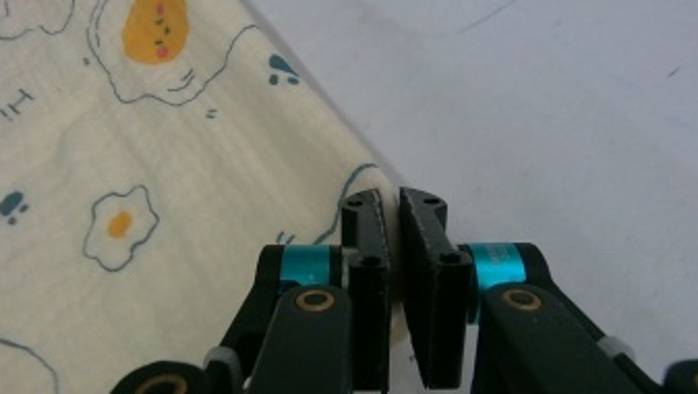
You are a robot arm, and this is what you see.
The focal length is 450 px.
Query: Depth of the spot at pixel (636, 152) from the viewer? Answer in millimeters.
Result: approximately 128 mm
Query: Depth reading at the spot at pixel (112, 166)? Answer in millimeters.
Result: approximately 170 mm
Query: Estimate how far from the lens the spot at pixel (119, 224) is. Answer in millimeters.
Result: approximately 157 mm
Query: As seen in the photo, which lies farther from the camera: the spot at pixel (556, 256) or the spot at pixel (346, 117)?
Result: the spot at pixel (346, 117)
